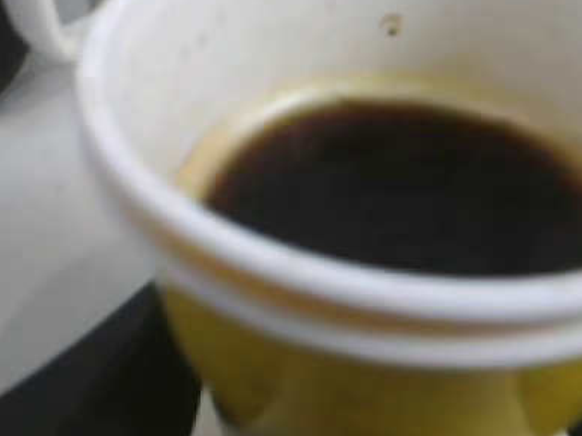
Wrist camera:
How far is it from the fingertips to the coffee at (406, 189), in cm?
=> 3.2 cm
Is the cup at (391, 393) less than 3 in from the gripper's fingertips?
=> yes
